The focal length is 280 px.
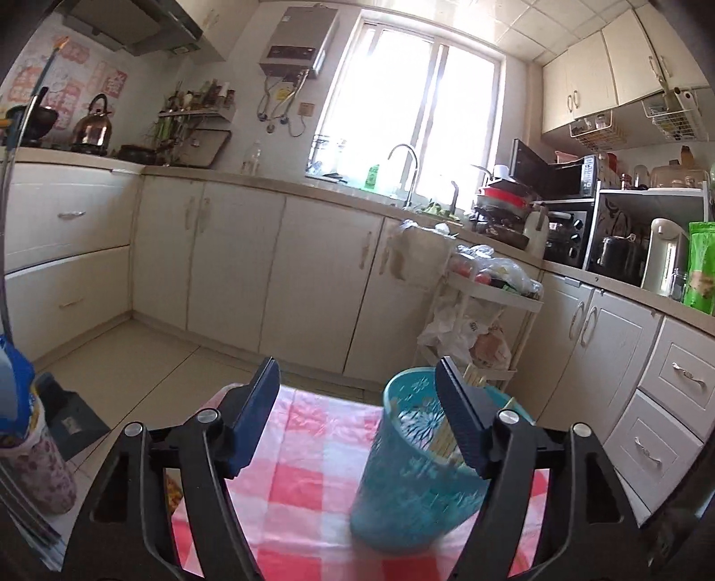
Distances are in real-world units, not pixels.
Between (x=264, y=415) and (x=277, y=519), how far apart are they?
192 millimetres

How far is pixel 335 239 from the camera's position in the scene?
1002mm

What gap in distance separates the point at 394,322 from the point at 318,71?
4.889ft

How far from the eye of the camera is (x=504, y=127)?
4.496ft

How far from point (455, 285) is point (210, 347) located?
1.049m

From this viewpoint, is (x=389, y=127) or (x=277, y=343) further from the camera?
(x=389, y=127)

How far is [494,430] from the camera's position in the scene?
2.75 inches

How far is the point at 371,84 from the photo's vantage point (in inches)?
55.32

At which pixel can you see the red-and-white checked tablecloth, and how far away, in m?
(304, 447), 0.291 m

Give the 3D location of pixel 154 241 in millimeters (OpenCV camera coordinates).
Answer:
(-900, -218, 979)

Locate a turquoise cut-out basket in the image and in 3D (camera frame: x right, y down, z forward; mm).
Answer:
(402, 469), at (29, 112, 144)

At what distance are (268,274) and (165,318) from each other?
23.41 inches

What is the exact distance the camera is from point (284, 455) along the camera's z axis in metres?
0.270

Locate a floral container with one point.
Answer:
(35, 469)

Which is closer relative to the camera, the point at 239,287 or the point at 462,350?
the point at 462,350

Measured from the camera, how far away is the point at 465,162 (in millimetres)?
1520

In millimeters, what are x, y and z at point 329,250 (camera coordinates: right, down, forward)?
(-96, -146, 1012)

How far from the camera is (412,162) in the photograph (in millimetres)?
1497

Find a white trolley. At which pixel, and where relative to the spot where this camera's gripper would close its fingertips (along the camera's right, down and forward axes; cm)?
[491,291], offset (41.5, -3.2, 63.7)

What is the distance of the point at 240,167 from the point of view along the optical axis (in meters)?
1.387
